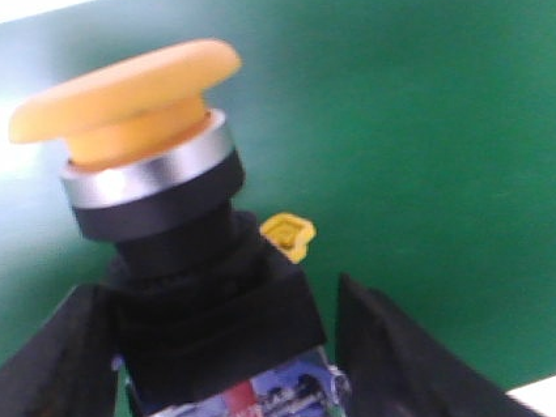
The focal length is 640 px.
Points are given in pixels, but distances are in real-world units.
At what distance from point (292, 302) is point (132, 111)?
4.3 cm

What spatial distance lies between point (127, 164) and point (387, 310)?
4.9 centimetres

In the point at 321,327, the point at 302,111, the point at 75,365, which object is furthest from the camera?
the point at 302,111

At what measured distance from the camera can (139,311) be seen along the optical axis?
0.11m

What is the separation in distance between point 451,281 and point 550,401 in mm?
55

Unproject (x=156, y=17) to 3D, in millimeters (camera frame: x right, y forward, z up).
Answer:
(-34, 177, 54)

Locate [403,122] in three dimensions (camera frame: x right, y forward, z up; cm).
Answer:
(3.6, 18.8, 2.5)

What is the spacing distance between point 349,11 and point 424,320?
9.6cm

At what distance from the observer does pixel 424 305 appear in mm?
202

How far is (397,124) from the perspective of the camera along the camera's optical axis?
7.39 inches

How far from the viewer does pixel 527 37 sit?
0.19 metres

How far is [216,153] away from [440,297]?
116mm

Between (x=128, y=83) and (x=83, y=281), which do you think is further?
(x=83, y=281)

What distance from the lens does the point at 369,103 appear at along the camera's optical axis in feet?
0.61

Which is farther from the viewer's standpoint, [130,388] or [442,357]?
[130,388]

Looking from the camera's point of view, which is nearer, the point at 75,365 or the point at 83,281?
the point at 75,365

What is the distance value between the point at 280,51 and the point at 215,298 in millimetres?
92

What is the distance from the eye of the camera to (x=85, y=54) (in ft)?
0.58

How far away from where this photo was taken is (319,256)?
0.20 m

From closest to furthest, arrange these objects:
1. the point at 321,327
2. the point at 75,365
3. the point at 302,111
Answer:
the point at 75,365 < the point at 321,327 < the point at 302,111

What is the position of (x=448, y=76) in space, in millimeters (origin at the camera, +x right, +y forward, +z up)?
(48, 187, 38)

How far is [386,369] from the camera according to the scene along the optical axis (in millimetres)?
99

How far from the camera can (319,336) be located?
116mm
